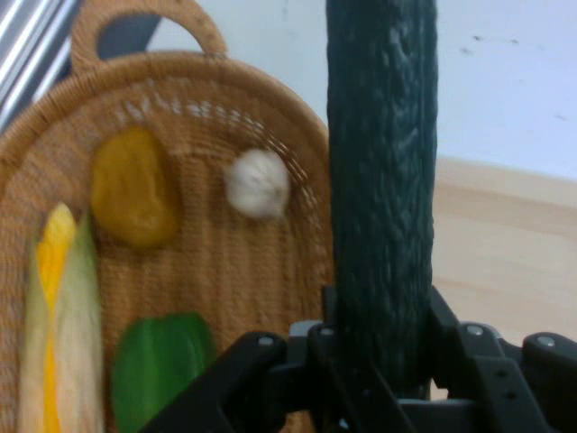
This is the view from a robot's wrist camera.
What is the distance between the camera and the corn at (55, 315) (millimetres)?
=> 353
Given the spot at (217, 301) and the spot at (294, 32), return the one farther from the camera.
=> spot at (294, 32)
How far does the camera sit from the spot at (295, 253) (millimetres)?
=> 400
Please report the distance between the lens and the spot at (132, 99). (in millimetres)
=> 411
